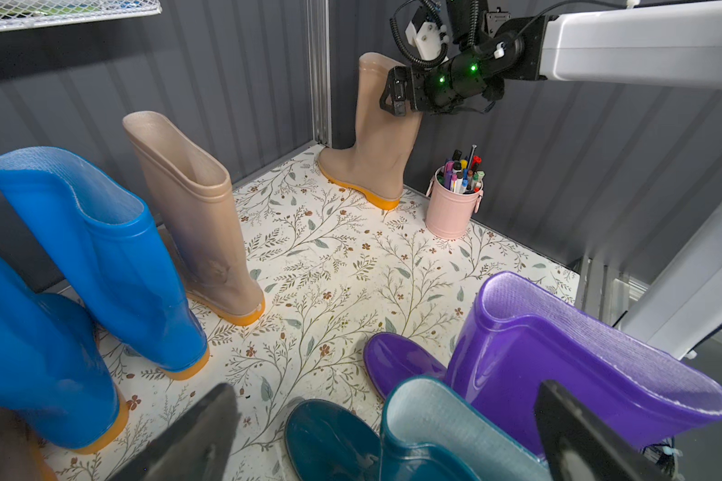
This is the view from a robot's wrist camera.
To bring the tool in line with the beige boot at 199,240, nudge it left.
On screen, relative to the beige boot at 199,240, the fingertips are lower.
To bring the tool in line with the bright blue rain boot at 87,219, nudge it left.
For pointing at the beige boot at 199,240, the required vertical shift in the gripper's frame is down.
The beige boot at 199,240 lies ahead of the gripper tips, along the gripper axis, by 23.8 cm.
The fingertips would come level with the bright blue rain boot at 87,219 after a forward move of 15.0 cm.
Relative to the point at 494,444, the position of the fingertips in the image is higher.
